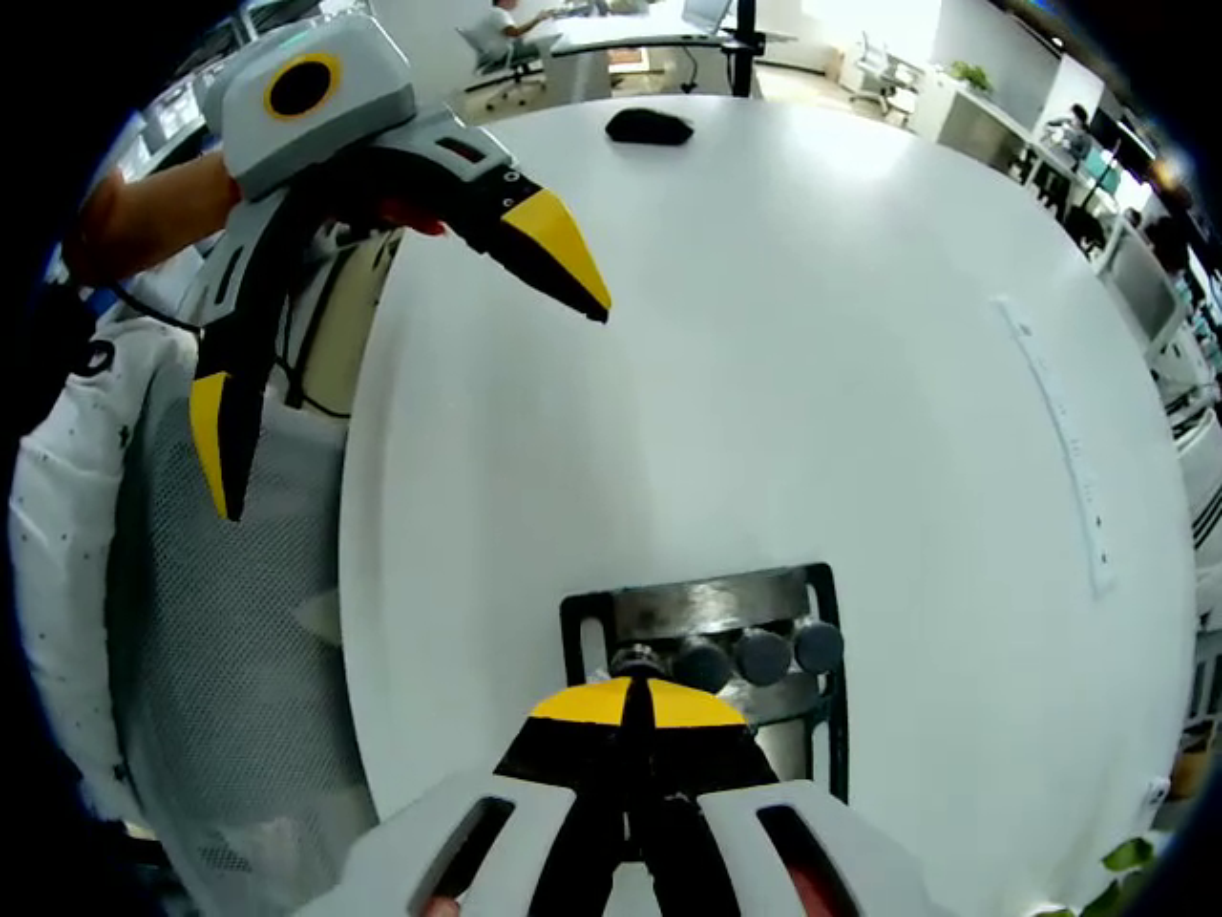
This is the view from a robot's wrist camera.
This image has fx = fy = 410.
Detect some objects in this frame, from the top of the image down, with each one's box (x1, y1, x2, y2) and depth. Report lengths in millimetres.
- dark grey cylinder: [794, 621, 844, 674]; 124 mm
- dark grey cylinder: [735, 629, 792, 686]; 124 mm
- dark grey cylinder: [670, 636, 731, 693]; 124 mm
- dark grey cylinder: [609, 644, 666, 678]; 130 mm

